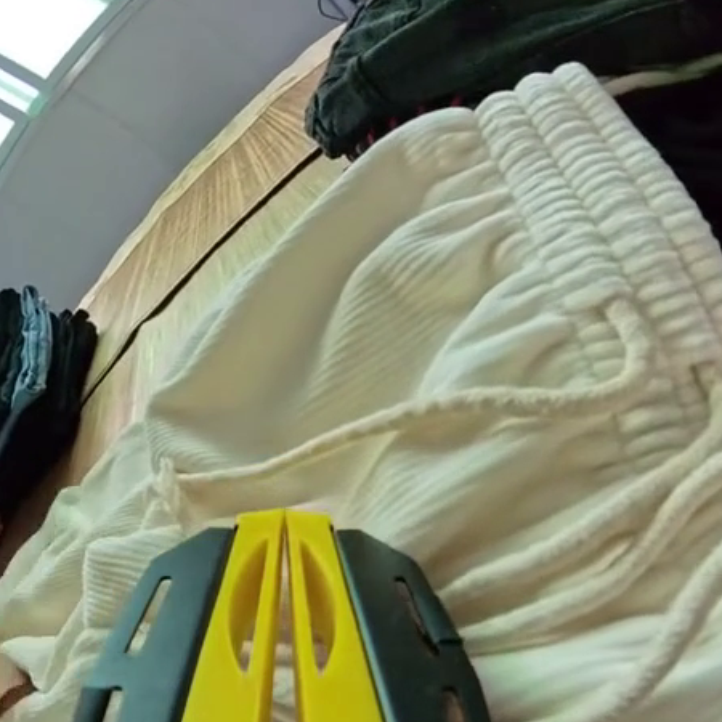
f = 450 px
delta depth point <517, 438> vs point <695, 642>? A rough figure will do. Reply in plain English.
Answer: About 64 mm.
Find the depth of point <475, 260>. A rough figure will do. Reply in plain English.
Answer: About 205 mm.
How far from the camera would you say point <488, 642> is? A rough figure will do. Reply in plain English.
Answer: The camera is 115 mm from point <488, 642>.
For this image, is point <13, 281> less than 3500 mm away from the camera? Yes or no?
Answer: yes
